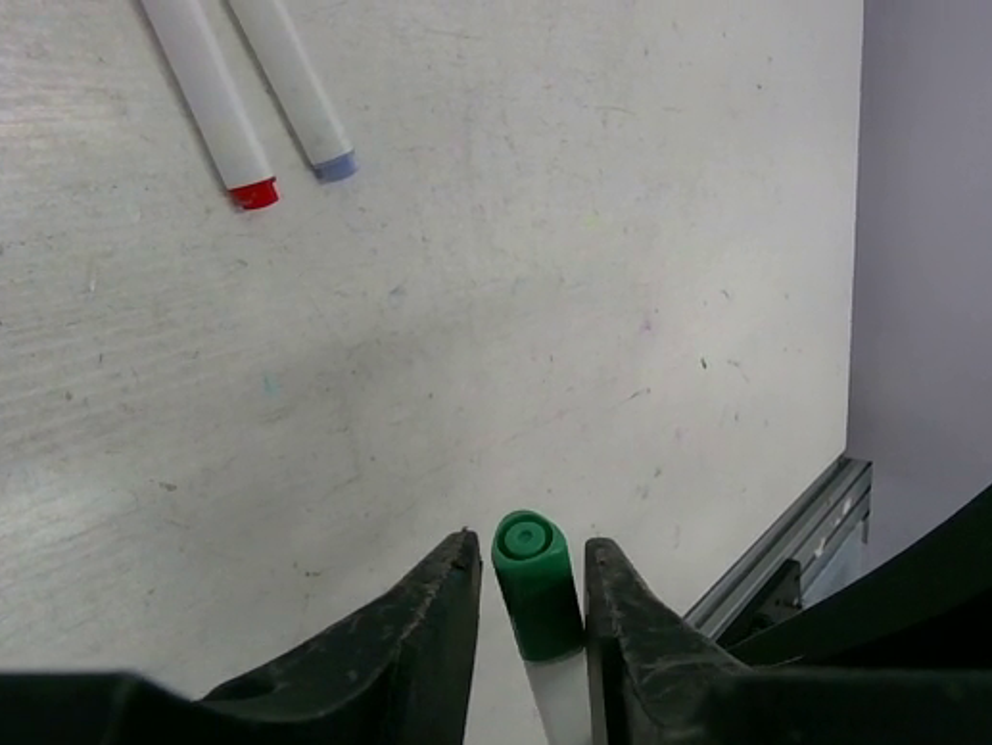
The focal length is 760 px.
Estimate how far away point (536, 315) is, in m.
0.311
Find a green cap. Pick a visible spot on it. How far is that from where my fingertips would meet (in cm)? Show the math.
Where the fingertips would meet: pixel (530, 553), depth ≈ 14.9 cm
Green cap: pixel (530, 561), depth ≈ 12.1 cm
Forward = object depth - fingertip depth = 12.1 - 14.9 = -2.8 cm
Right of the fingertips ≈ 0.1 cm
Down from the fingertips ≈ -0.2 cm
Distance = √(forward² + right² + down²) = √((-2.8)² + 0.1² + (-0.2)²) = 2.8 cm
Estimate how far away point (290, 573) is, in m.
0.236
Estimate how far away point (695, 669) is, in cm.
8.1
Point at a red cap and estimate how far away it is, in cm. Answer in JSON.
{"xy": [254, 196], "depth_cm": 19.9}
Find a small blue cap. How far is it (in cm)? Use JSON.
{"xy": [338, 168], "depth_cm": 21.8}
